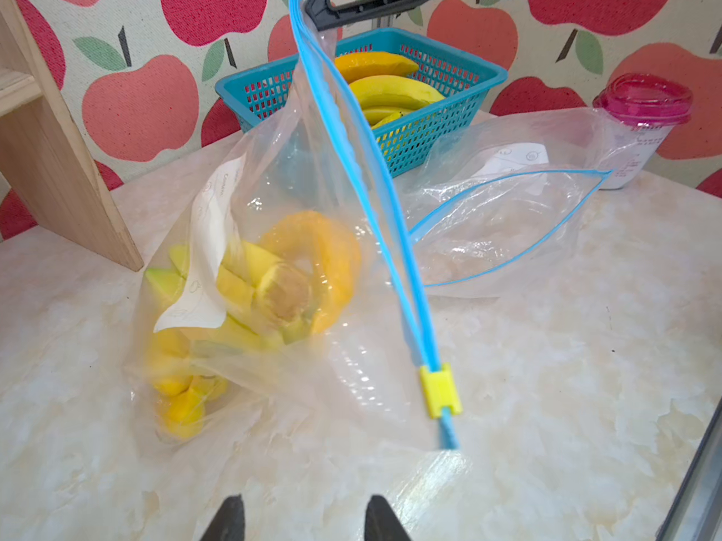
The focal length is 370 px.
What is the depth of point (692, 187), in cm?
55.6
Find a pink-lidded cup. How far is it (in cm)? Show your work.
Location: (641, 99)
Endpoints: (598, 94), (656, 148)
Span in the image = √((656 − 598)² + (148 − 94)²) = 79 px
Real span ≈ 9.5 cm
Distance from the camera = focal length × real span / span in the image = 370 × 9.5 / 79 = 44.5 cm
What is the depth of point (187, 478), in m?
0.312
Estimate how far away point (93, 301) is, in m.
0.439
